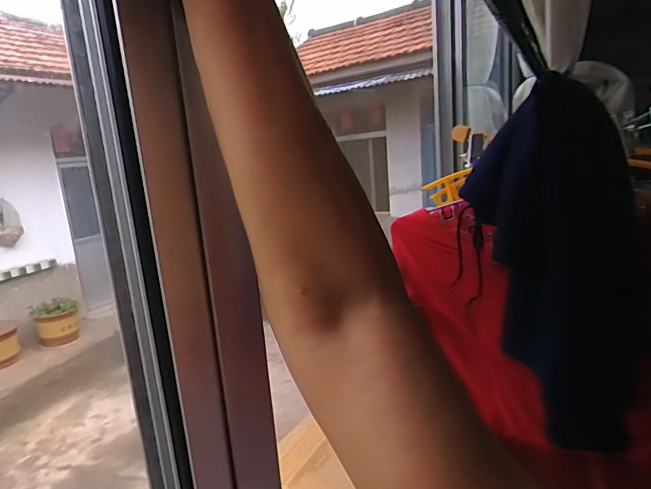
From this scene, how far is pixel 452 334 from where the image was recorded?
599 mm

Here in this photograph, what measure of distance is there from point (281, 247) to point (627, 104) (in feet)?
5.93

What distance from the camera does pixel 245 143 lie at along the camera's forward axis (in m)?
0.23

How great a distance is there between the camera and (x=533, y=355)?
481mm

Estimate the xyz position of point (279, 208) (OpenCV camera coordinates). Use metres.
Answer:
(-0.025, -0.020, 0.234)

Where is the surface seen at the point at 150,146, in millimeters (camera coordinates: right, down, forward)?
(-114, -64, 272)

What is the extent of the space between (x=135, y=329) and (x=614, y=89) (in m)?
1.87

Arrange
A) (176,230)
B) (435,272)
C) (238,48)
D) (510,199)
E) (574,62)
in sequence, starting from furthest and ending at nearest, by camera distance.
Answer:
1. (574,62)
2. (435,272)
3. (510,199)
4. (176,230)
5. (238,48)

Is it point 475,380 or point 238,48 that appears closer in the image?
point 238,48

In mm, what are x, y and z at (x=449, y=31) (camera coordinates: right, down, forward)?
(266, -459, 948)

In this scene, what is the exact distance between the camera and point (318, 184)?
0.23 m

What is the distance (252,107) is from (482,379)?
20.28 inches

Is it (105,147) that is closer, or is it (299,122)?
(299,122)

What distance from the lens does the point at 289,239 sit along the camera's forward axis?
237 mm

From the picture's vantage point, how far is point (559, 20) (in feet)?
4.62

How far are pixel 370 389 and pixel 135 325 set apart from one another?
167 millimetres

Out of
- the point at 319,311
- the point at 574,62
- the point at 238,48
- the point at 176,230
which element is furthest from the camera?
the point at 574,62

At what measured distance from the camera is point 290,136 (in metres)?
0.23

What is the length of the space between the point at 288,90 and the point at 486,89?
167.7cm

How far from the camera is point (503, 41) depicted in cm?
174.0

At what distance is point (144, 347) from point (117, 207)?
0.319 ft

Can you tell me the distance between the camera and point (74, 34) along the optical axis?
0.25 meters

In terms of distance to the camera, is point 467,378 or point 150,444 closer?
point 150,444
